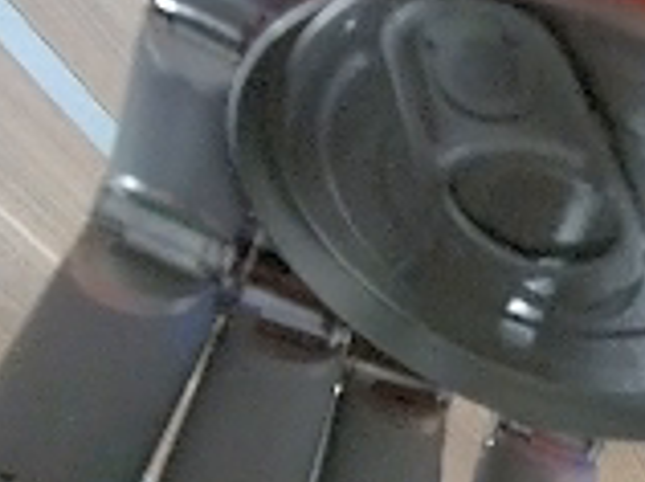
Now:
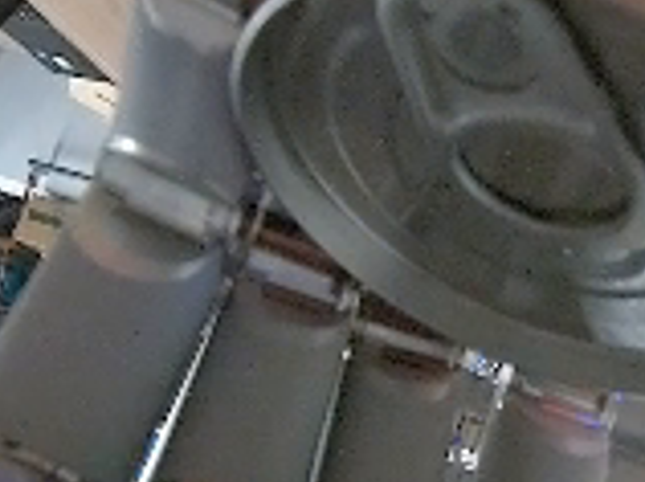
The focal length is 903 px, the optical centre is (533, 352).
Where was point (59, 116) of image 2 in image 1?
hidden
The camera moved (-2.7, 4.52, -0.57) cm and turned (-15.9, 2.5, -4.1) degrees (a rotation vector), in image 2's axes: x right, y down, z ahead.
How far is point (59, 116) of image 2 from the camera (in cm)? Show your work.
Same point in image 1: hidden, so can't triangulate
Depth by eye: about 179.4 cm
